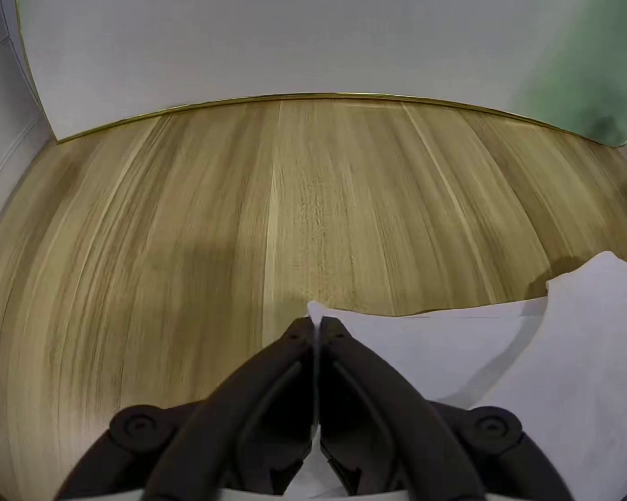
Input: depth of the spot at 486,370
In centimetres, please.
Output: 11.3 centimetres, roughly.
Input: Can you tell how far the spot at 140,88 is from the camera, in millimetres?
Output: About 198 millimetres.
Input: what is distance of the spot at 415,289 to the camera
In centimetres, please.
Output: The spot at 415,289 sits about 13.6 centimetres away.
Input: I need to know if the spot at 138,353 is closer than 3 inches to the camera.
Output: no
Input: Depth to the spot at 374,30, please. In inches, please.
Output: Depth: 6.9 inches.
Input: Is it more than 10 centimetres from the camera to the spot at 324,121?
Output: yes
